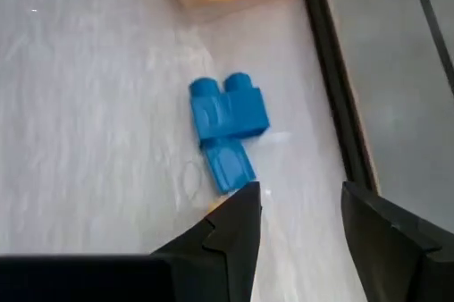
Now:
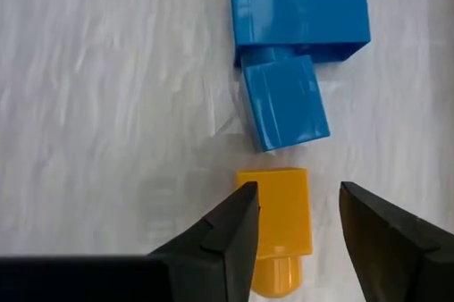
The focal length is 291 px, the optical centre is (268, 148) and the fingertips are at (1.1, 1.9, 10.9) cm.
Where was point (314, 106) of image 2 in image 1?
[246, 165]
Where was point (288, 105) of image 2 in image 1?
[231, 166]
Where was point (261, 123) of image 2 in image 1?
[219, 178]
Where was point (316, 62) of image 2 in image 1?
[244, 138]
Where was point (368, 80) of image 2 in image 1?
[275, 143]
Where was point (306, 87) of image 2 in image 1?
[240, 154]
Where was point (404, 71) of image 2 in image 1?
[296, 134]
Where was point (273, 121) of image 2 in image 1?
[225, 176]
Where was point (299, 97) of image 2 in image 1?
[238, 160]
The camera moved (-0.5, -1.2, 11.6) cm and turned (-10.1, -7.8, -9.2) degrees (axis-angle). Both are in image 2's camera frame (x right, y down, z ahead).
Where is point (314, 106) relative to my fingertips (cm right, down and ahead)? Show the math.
Match in image 1: (246, 165)
Lens distortion: small
With the camera's turn undone = (246, 165) rotated by (10.1, 7.8, 9.2) degrees = (287, 113)
Disparity in x = 287 - 314 = -27 px
Pixels from centre = 287 - 268 = 19 px
Depth = (focal length * move right - pixels from centre * move ahead) / disparity = (291 * (-0.5) - 19 * 11.6) / (-27) = (-145.5 - 220.4) / (-27) = -365.9 / (-27) = 13.6 cm
Right of the camera = (x - centre x) * depth / focal length = (314 - 268) * 13.6 / 291 = 2.1 cm
Down from the camera = (y - centre y) * depth / focal length = (106 - 148) * 13.6 / 291 = -2.0 cm
From the fingertips = (right, down, depth) - fingertips = (2.1, -2.0, 13.6) - (1.1, 1.9, 10.9) = (1.0, -3.9, 2.7) cm
Would closing now pinch that exact spot? no
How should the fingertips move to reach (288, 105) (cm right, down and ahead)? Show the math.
Match in image 1: (231, 166)
Lens distortion: small
With the camera's turn undone = (231, 166) rotated by (10.1, 7.8, 9.2) degrees = (272, 112)
Disparity in x = 272 - 288 = -16 px
Pixels from centre = 272 - 268 = 4 px
Depth = (focal length * move right - pixels from centre * move ahead) / disparity = (291 * (-0.5) - 4 * 11.6) / (-16) = (-145.5 - 46.4) / (-16) = -191.9 / (-16) = 12.0 cm
Right of the camera = (x - centre x) * depth / focal length = (288 - 268) * 12.0 / 291 = 0.8 cm
Down from the camera = (y - centre y) * depth / focal length = (105 - 148) * 12.0 / 291 = -1.8 cm
From the fingertips = (right, down, depth) - fingertips = (0.8, -1.8, 12.0) - (1.1, 1.9, 10.9) = (-0.3, -3.7, 1.1) cm
Would closing now pinch that exact spot? no
